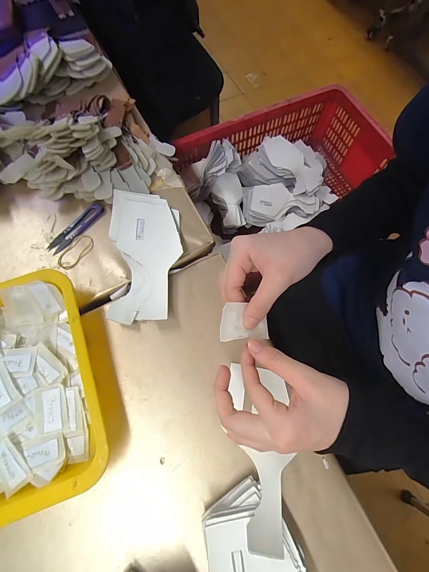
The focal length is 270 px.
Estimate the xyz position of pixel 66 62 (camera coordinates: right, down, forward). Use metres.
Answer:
(-0.261, -0.394, 0.471)

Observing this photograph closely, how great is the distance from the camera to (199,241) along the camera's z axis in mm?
405

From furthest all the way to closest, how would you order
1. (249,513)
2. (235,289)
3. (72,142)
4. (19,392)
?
(72,142), (19,392), (249,513), (235,289)

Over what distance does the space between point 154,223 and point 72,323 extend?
0.592ft

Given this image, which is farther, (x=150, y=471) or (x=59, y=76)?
(x=59, y=76)

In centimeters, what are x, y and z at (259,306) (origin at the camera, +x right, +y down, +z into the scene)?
(4.0, 1.9, 23.8)

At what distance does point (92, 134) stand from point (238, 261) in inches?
11.49

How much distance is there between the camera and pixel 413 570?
2.780 feet

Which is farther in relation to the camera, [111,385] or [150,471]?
[111,385]

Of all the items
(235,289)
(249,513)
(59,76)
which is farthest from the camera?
(59,76)

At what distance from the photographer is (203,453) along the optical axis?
1.052 ft

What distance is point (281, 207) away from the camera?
0.75 metres

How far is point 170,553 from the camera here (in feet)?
0.95

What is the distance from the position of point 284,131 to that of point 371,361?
737 mm

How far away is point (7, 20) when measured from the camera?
509mm

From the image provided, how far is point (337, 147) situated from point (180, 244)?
74.0 centimetres

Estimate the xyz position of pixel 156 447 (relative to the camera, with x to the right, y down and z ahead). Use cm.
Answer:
(-7.0, 19.5, 32.2)

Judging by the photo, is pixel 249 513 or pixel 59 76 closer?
pixel 249 513

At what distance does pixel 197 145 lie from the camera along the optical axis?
72.1 centimetres

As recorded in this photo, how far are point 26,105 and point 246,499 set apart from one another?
70.5 cm

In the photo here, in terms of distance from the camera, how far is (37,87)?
464 millimetres

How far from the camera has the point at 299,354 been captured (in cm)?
40.8

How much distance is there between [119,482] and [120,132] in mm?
480
